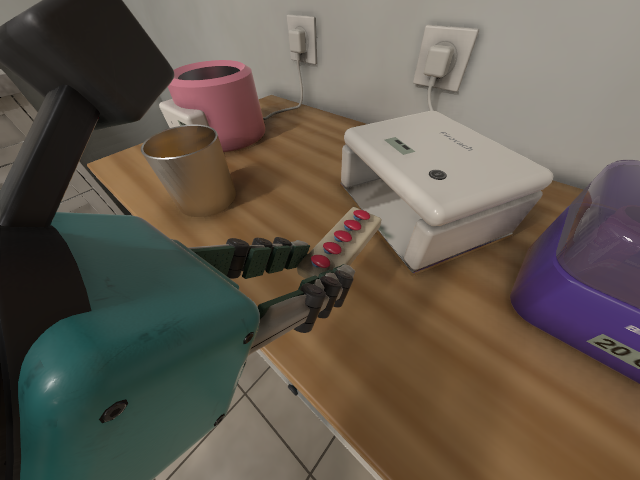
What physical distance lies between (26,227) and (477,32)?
0.531m

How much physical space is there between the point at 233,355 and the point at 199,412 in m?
0.018

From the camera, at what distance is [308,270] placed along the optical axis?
0.690ft

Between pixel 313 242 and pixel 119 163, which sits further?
pixel 119 163

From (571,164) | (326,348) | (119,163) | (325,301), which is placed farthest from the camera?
(119,163)

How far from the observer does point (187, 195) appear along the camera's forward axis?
1.113 feet

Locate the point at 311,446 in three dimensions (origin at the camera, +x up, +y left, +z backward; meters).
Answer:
(-0.681, 0.028, -0.801)

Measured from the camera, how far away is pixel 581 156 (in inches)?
14.69

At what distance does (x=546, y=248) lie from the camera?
0.241m

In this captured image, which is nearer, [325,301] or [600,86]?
[325,301]

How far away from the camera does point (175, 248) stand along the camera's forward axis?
0.092 meters

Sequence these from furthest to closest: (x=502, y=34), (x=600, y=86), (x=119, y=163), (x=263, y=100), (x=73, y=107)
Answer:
(x=263, y=100)
(x=119, y=163)
(x=502, y=34)
(x=600, y=86)
(x=73, y=107)

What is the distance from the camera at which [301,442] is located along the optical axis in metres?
0.808

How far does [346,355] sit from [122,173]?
0.521 meters

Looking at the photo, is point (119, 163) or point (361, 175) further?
point (119, 163)

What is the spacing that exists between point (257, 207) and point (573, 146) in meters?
0.497

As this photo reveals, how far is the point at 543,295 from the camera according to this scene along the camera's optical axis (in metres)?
0.221

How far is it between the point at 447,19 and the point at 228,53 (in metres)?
0.659

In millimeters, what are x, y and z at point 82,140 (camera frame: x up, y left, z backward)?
(25, 60, -61)

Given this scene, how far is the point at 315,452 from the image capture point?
0.790m

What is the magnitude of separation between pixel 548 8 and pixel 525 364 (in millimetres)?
437

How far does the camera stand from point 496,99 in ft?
1.313

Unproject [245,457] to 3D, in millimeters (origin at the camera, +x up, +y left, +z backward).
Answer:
(-705, 242, -788)
